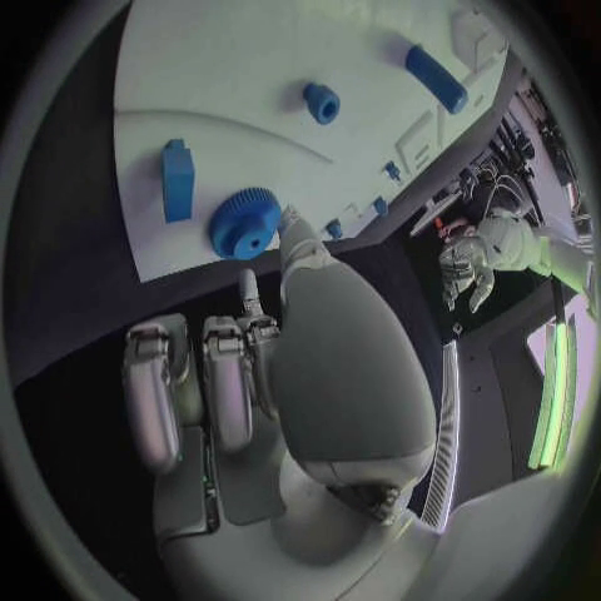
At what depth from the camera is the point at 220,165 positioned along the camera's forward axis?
81 mm

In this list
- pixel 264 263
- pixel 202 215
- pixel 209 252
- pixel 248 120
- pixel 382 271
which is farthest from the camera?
pixel 382 271

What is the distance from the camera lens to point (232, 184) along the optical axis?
0.321 ft

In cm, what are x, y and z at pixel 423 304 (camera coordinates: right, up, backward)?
(170.8, -5.2, -187.1)

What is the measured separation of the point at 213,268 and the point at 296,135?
146 mm

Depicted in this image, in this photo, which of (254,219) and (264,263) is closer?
(254,219)

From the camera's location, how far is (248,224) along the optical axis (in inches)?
4.54

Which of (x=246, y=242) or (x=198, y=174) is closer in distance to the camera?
(x=198, y=174)

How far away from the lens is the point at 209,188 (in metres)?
0.09

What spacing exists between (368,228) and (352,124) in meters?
0.34

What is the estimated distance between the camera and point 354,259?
114.9 cm

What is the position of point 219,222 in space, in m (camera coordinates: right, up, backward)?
(-0.055, 0.045, -0.109)

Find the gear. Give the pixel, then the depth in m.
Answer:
[244,224], 0.115 m

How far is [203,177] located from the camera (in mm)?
80

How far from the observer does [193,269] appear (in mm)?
157

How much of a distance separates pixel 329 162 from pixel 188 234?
12.6cm

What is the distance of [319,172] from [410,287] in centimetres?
208.2

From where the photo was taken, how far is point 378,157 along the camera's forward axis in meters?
0.15

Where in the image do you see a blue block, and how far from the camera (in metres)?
[179,179], 0.050 metres
